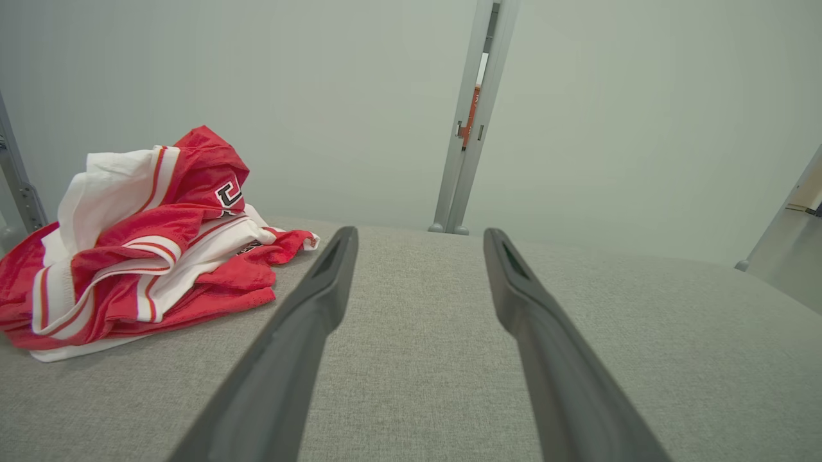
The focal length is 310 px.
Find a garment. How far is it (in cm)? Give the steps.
Pixel: (132, 271)
Edge pixels: (123, 154), (171, 329)
Size in the image = √((171 - 123)² + (329 - 154)²) = 181 px
Actual size ≈ 14.9 cm
Distance from the camera = focal length · actual size / size in the image = 310 · 14.9 / 181 = 25.5 cm
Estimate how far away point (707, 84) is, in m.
0.683
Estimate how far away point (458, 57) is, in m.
0.636
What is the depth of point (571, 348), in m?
0.065
